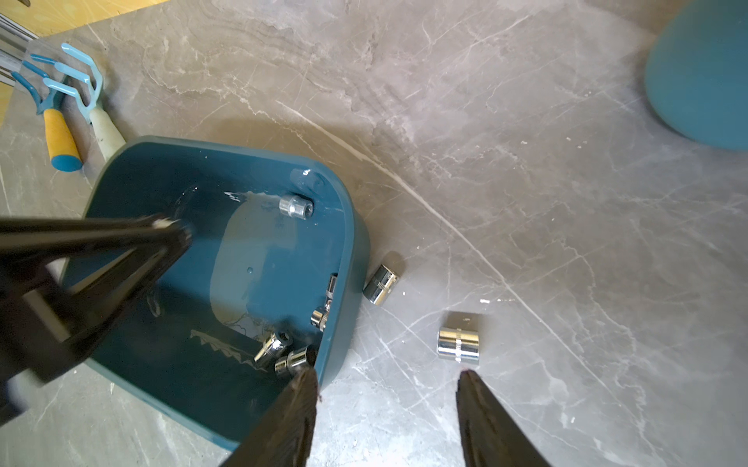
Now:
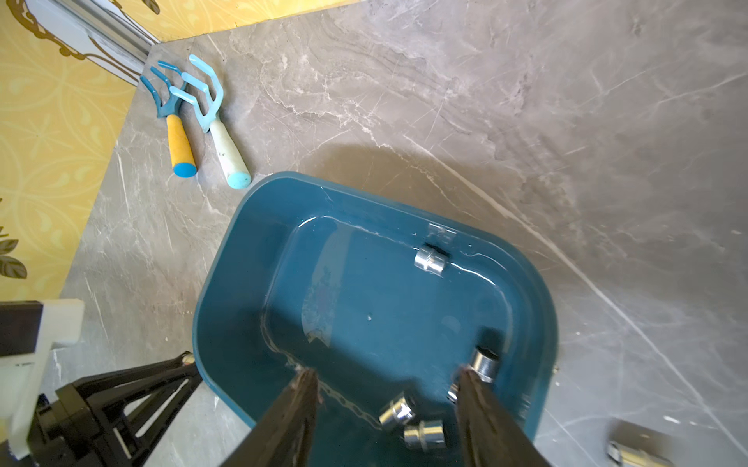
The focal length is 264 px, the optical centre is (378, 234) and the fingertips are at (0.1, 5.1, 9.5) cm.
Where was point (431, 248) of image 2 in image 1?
[294, 195]
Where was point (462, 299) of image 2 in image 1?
[325, 237]
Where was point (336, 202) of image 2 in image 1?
[207, 164]
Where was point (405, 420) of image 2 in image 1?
[277, 353]
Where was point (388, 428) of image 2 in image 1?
[263, 364]
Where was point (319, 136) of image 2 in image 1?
[201, 111]
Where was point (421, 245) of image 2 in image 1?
[285, 193]
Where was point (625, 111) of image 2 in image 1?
[447, 56]
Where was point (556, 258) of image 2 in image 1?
[400, 188]
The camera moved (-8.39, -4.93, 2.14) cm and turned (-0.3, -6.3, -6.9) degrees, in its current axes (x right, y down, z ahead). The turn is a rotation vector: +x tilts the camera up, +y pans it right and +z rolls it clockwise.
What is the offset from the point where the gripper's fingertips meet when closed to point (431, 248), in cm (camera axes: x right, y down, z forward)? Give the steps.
Match in image 1: (294, 195)
Lens distortion: small
With the camera's turn undone = (294, 195) rotated by (0.3, 6.3, 6.9) degrees = (330, 187)
Disparity in x = 330 - 431 = -101 px
Pixels from centre = 330 - 378 = -48 px
Depth = (focal length * move right - pixels from centre * move ahead) / disparity = (264 * (-8.39) - (-48) * 2.14) / (-101) = (-2214.96 - (-102.72)) / (-101) = -2112.24 / (-101) = 20.9 cm
Right of the camera = (x - centre x) * depth / focal length = (431 - 378) * 20.9 / 264 = 4.2 cm
Down from the camera = (y - centre y) * depth / focal length = (248 - 234) * 20.9 / 264 = 1.1 cm
Offset = (right, down, depth) - fingertips = (4.2, 1.1, 20.9) - (0.1, 5.1, 9.5) = (4.1, -4.0, 11.4) cm
Would closing now pinch that exact spot? no
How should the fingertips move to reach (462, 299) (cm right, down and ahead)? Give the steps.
Match in image 1: (325, 237)
Lens distortion: small
With the camera's turn undone = (325, 237) rotated by (0.3, 6.3, 6.9) degrees = (355, 231)
Disparity in x = 355 - 462 = -107 px
Pixels from centre = 355 - 378 = -23 px
Depth = (focal length * move right - pixels from centre * move ahead) / disparity = (264 * (-8.39) - (-23) * 2.14) / (-107) = (-2214.96 - (-49.22)) / (-107) = -2165.74 / (-107) = 20.2 cm
Right of the camera ~ 6.4 cm
Down from the camera ~ 4.6 cm
Offset = (right, down, depth) - fingertips = (6.4, 4.6, 20.2) - (0.1, 5.1, 9.5) = (6.3, -0.5, 10.7) cm
Would closing now pinch that exact spot? no
